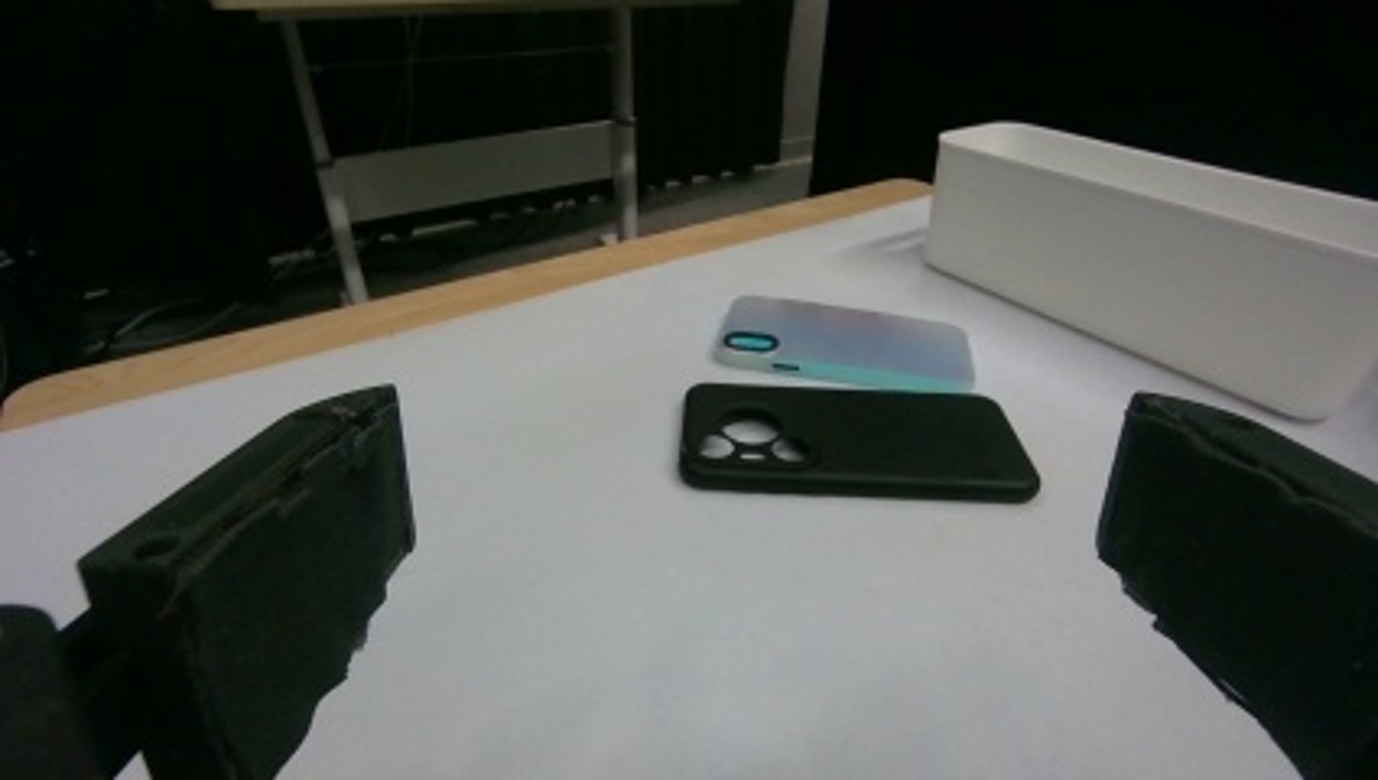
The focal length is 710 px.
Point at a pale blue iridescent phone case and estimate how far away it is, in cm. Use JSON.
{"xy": [849, 342], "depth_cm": 41.8}
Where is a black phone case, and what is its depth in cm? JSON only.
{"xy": [853, 440], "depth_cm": 33.7}
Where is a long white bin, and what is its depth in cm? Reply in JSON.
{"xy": [1165, 258], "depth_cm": 39.4}
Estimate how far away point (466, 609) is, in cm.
26.2
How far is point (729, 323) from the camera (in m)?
0.437
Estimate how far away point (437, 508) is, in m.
0.306
